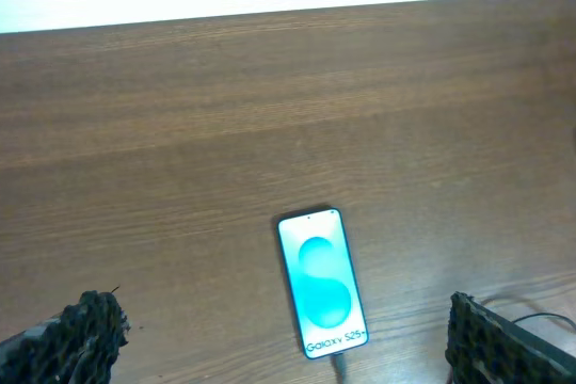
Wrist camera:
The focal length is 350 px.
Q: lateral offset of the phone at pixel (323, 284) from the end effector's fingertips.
3.6cm to the right.
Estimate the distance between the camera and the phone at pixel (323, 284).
About 38.9cm.
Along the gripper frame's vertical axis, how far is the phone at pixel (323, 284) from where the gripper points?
19.1cm down.
